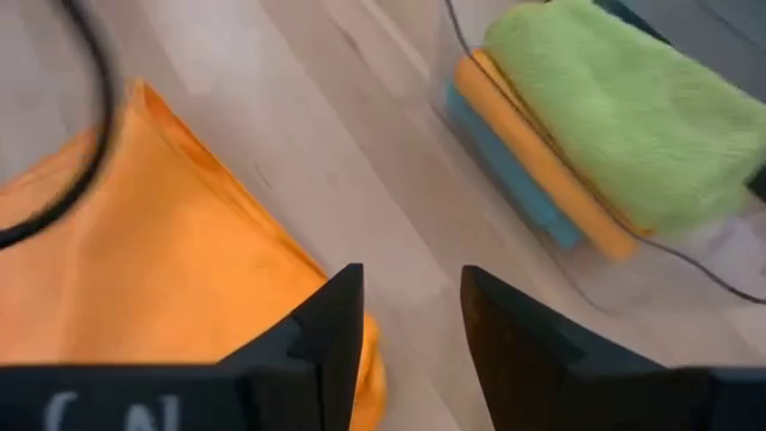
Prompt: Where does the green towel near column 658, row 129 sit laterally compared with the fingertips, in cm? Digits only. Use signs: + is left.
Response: -14.0

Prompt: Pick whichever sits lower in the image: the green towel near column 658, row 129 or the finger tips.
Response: The finger tips.

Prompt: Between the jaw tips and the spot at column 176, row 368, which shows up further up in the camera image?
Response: The jaw tips.

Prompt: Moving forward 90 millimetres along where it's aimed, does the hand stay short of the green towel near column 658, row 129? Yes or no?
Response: Yes.

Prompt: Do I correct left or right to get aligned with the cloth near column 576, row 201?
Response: right

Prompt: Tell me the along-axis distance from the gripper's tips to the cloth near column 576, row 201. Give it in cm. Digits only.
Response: 12.3

